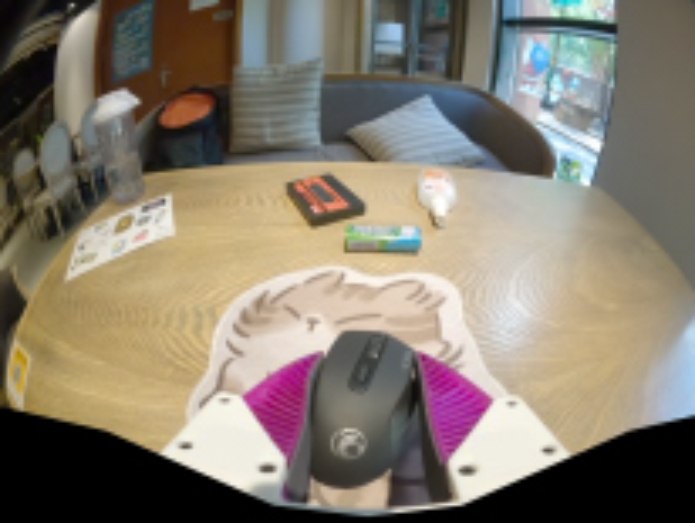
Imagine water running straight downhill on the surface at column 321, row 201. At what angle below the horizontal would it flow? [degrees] 1
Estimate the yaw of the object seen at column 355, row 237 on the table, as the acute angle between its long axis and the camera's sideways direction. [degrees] 3
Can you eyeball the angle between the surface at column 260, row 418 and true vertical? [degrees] 56
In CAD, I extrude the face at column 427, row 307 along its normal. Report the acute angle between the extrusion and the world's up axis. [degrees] 2
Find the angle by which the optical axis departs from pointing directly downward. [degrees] 50
